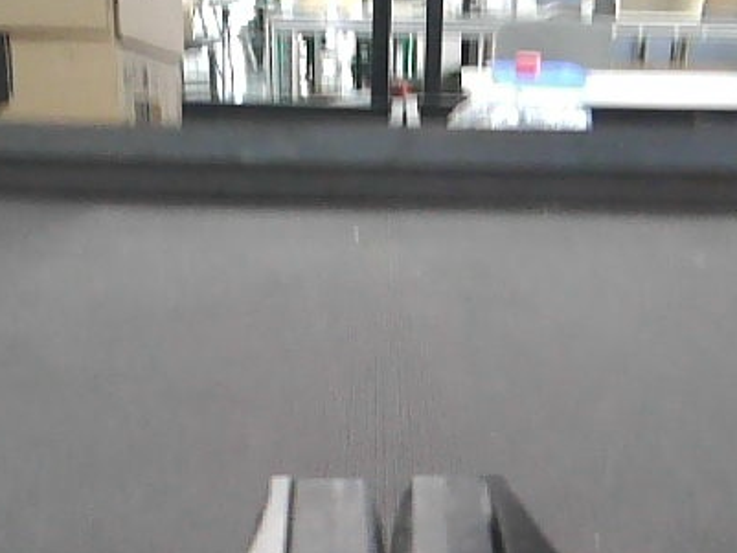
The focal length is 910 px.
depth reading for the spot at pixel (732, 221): 88 centimetres
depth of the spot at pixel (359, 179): 93 centimetres
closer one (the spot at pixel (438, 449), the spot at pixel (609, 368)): the spot at pixel (438, 449)
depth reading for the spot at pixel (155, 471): 45 centimetres
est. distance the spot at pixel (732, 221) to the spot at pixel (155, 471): 64 centimetres
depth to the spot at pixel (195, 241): 81 centimetres
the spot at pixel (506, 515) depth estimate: 11 centimetres
